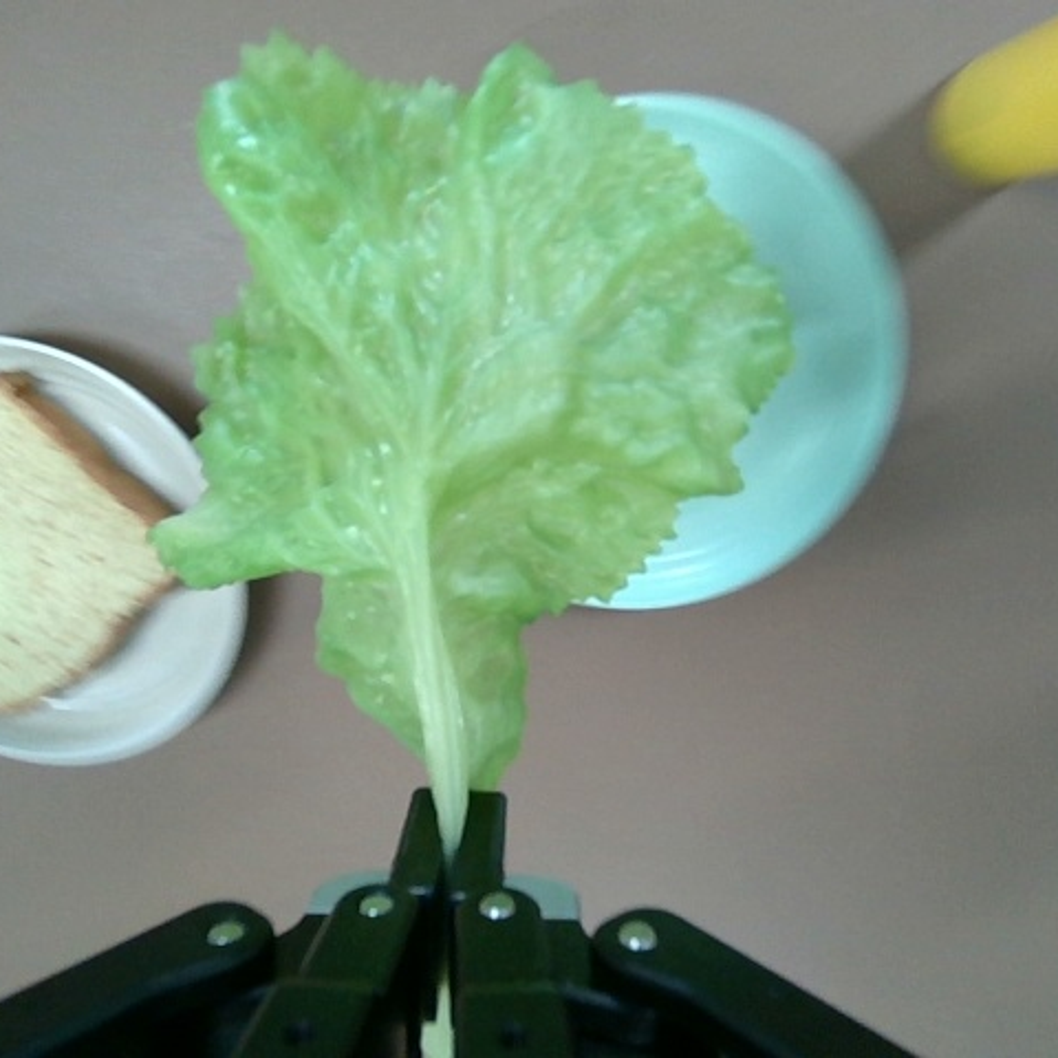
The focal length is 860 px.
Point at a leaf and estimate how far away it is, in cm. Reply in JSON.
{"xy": [470, 422], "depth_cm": 15.1}
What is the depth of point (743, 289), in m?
0.15
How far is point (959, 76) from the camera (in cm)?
31.5
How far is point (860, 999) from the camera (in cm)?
45.3
